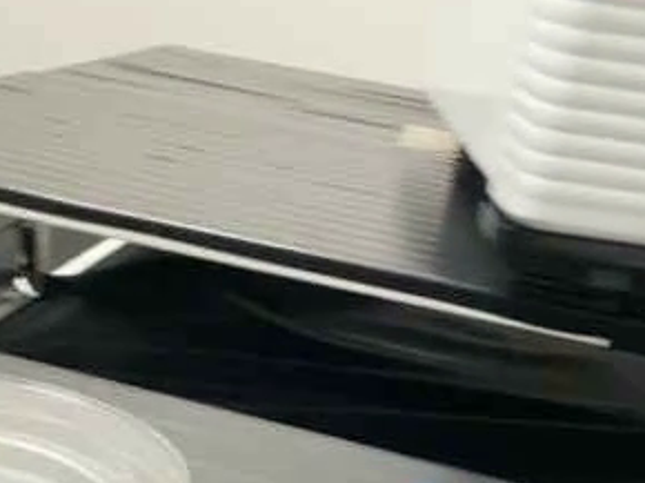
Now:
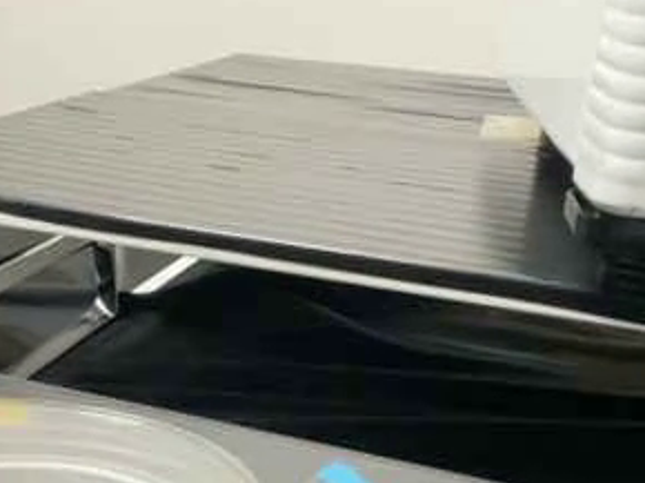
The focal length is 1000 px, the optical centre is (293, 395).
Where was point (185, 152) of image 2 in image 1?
[118, 139]
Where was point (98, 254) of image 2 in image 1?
[21, 234]
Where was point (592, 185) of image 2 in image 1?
[509, 200]
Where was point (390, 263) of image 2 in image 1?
[318, 259]
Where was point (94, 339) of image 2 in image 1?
[16, 318]
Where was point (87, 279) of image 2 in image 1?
[8, 258]
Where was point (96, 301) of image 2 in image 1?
[16, 281]
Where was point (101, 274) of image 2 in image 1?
[23, 254]
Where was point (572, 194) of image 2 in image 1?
[489, 206]
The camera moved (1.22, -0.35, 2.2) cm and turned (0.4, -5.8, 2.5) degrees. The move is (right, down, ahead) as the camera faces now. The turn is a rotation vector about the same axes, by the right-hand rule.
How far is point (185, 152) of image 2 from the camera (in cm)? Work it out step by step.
In image 1: (118, 139)
Lens distortion: small
Corrected for the turn = (118, 139) rotated by (-0.4, 5.8, -2.5) degrees = (210, 155)
Parallax in x = 210 - 185 = 25 px
Pixels from centre = 210 - 293 = -83 px
Depth = (focal length * move right - pixels from centre * move ahead) / parallax = (1000 * 1.22 - (-83) * 2.2) / 25 = (1220 - (-182.6)) / 25 = 1402.6 / 25 = 56.1 cm
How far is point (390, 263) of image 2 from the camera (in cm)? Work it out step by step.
In image 1: (318, 259)
Lens distortion: small
Corrected for the turn = (318, 259) rotated by (-0.4, 5.8, -2.5) degrees = (414, 262)
Parallax in x = 414 - 390 = 24 px
Pixels from centre = 414 - 293 = 121 px
Depth = (focal length * move right - pixels from centre * move ahead) / parallax = (1000 * 1.22 - 121 * 2.2) / 24 = (1220 - 266.2) / 24 = 953.8 / 24 = 39.7 cm
